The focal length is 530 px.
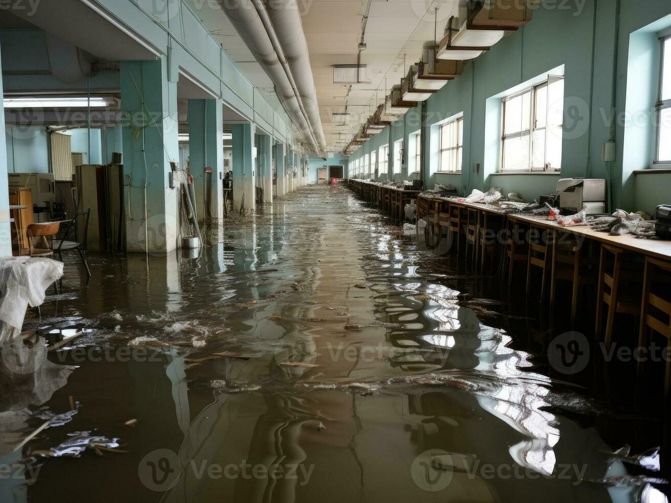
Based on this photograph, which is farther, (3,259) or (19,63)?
(19,63)

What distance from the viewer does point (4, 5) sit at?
471cm

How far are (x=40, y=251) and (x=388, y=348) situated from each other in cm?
332

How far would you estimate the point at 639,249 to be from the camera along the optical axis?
3066 mm

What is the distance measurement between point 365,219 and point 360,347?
31.1 ft

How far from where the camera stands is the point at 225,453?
6.84 feet

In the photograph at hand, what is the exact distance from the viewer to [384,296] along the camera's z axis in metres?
4.73

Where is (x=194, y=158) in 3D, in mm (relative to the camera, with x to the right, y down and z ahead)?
(-2943, -1942, 10983)

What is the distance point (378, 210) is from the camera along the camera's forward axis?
16.2 meters

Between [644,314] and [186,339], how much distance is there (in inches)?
110

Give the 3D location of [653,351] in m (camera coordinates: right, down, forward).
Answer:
(1.98, 0.62, 3.31)

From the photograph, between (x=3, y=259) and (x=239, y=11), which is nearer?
(x=3, y=259)

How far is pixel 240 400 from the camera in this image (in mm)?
2565

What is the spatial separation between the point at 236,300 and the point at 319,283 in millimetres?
1002

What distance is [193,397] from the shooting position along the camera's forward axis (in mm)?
2594

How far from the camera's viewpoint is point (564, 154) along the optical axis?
6.19 metres

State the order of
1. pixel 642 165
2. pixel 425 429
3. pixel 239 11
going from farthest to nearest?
pixel 239 11 > pixel 642 165 > pixel 425 429

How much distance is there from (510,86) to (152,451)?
24.3ft

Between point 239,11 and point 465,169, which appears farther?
point 465,169

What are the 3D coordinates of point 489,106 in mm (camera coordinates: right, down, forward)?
(2566, -2426, 8858)

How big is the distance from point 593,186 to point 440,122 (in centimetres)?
787

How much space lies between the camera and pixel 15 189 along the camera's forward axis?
5.71 m

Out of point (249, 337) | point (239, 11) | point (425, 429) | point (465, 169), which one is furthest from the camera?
point (465, 169)
